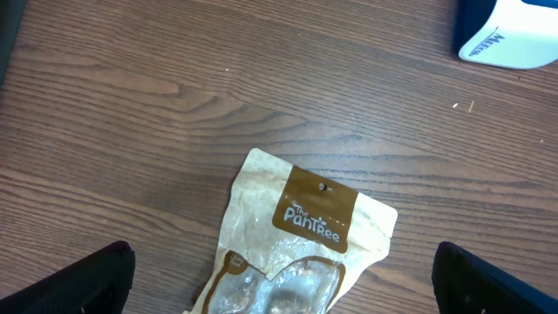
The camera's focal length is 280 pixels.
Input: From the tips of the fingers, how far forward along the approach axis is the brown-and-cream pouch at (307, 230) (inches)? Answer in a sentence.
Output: Measured along the approach axis, the fingertips are short of the brown-and-cream pouch at (307, 230) by 4.8 in.
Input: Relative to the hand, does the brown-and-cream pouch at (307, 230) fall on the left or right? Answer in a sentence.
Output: Measured against the claw, the brown-and-cream pouch at (307, 230) lies right.
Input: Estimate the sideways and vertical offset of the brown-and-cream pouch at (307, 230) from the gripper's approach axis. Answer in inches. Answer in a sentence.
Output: In the gripper's own frame, pointing the fingers straight at the brown-and-cream pouch at (307, 230) calls for a shift of 1.0 in right and 3.7 in down.
